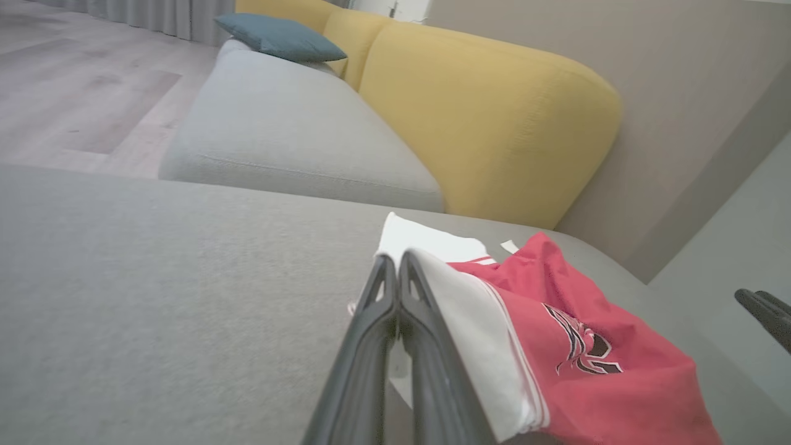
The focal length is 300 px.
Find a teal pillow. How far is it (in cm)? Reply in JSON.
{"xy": [279, 38], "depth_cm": 134.3}
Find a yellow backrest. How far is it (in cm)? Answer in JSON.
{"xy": [501, 112], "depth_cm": 63.6}
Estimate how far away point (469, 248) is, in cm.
38.5
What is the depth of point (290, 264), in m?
0.272
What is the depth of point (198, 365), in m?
0.179
